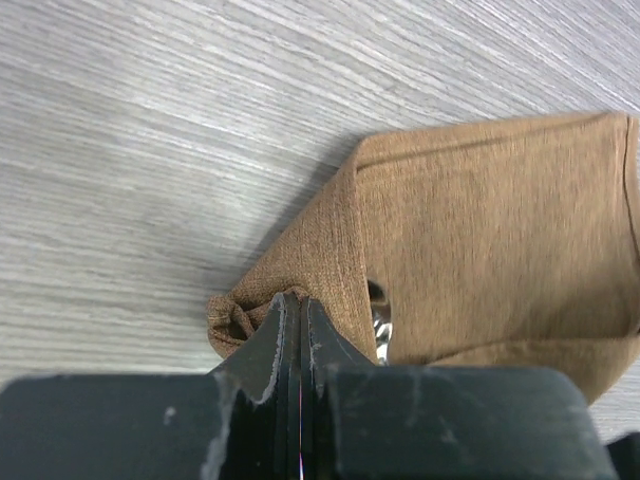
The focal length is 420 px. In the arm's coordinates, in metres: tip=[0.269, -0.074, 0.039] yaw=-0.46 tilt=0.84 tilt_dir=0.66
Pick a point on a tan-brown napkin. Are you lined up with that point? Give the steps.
Tan-brown napkin: at (499, 232)
Where the gripper would land if lowered straight down: (270, 291)
Error right in the image ≈ 0.136 m
Error up in the image ≈ 0.020 m
Image right, in the arm's axes = (cos(yaw), sin(yaw)) = (cos(-0.46), sin(-0.46)) = (0.896, -0.444)
Image up, in the arm's axes = (-sin(yaw), cos(yaw)) = (0.444, 0.896)
Move = error right · image right + error up · image up = 0.136 · (0.896, -0.444) + 0.020 · (0.444, 0.896) = (0.131, -0.042) m
Goal = tip + move = (0.269, -0.074) + (0.131, -0.042) = (0.400, -0.116) m
Distance to move = √(0.131² + (-0.042)²) = 0.138 m
Lined up (within 0.02 m)? 0.138 ≥ 0.02, so no
